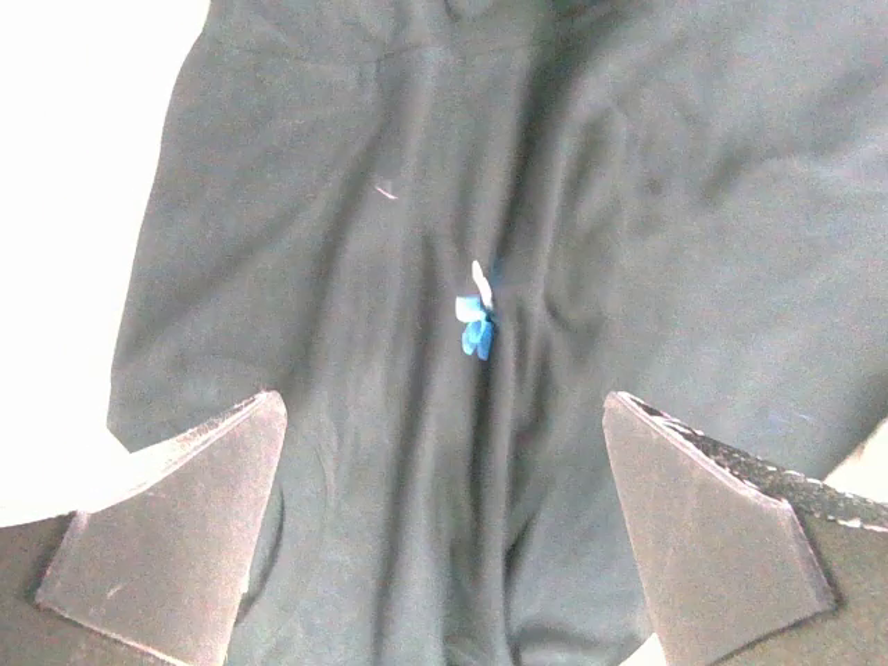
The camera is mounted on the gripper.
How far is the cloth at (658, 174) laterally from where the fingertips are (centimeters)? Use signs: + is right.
11.7
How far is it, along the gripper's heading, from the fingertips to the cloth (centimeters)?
17.8
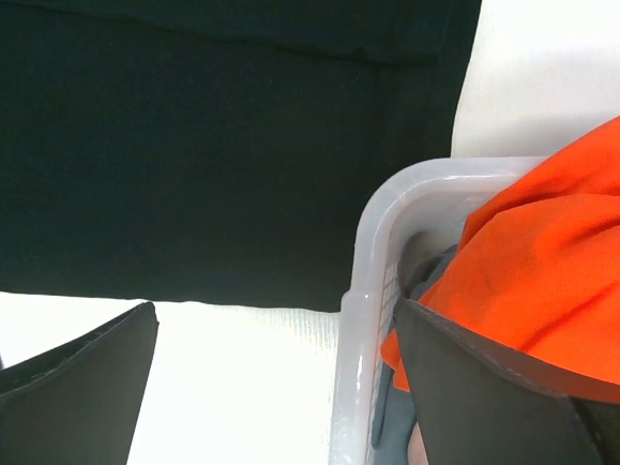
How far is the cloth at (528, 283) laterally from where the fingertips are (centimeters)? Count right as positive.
9.2
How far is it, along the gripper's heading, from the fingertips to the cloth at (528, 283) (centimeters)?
0.8
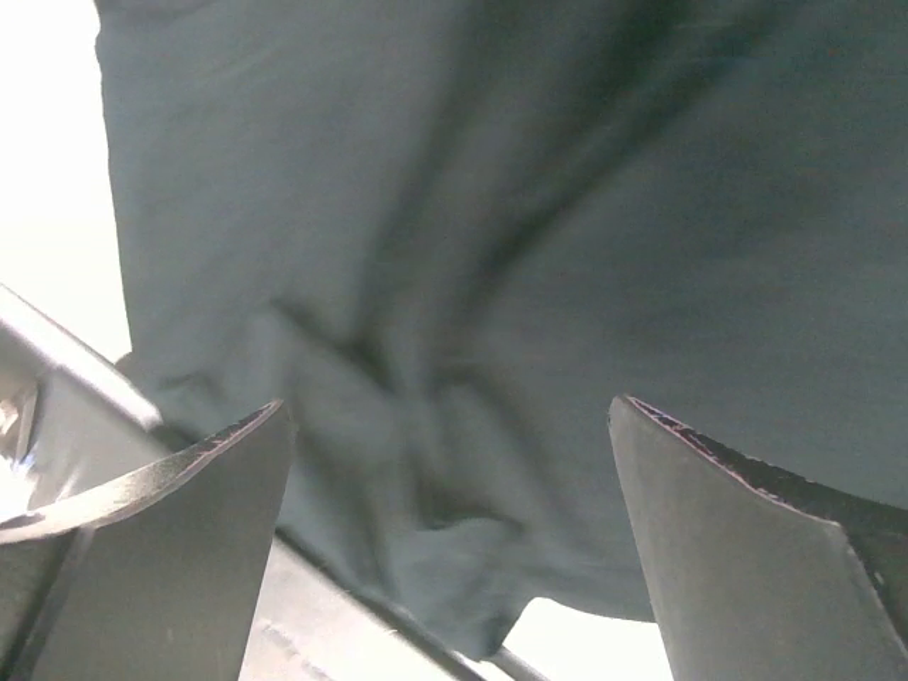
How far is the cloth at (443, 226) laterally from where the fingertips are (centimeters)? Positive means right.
-0.3
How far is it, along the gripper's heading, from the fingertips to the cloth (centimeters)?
8.6
